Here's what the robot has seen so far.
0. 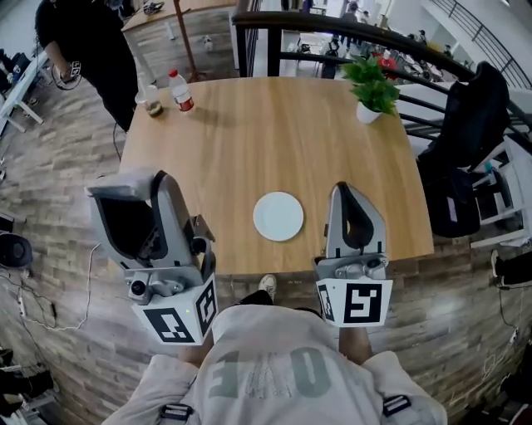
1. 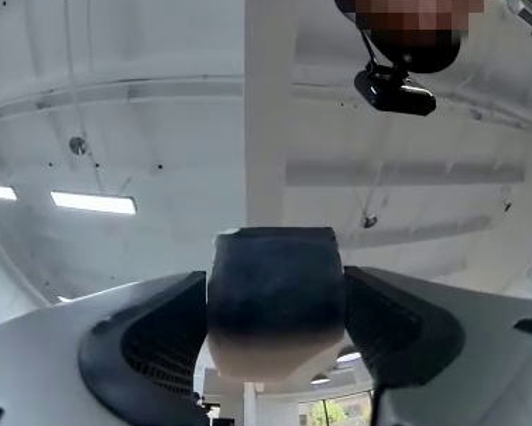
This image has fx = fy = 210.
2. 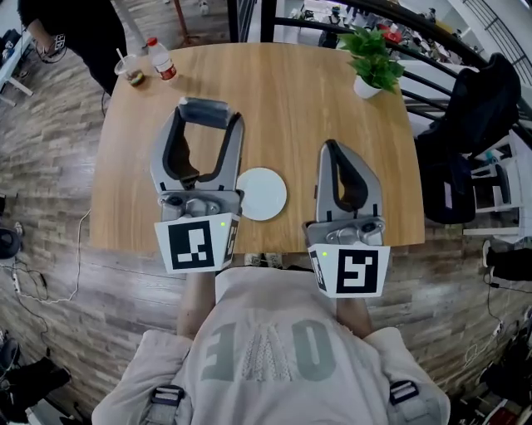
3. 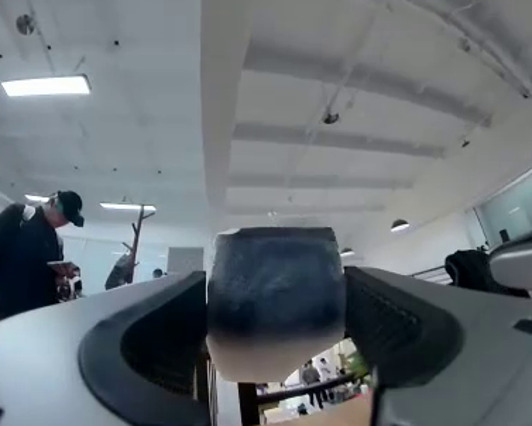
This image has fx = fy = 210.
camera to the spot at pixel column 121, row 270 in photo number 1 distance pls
Approximately 4.49 m

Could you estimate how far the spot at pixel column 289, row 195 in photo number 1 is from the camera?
Approximately 3.23 m

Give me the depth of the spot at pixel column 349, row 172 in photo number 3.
Approximately 5.16 m

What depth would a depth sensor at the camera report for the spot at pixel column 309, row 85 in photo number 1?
Approximately 1.87 m

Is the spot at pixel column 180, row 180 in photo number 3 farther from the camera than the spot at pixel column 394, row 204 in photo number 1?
Yes

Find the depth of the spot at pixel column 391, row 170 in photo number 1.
Approximately 2.91 m

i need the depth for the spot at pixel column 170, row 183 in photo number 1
Approximately 3.00 m

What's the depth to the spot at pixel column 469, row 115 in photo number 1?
Approximately 2.09 m

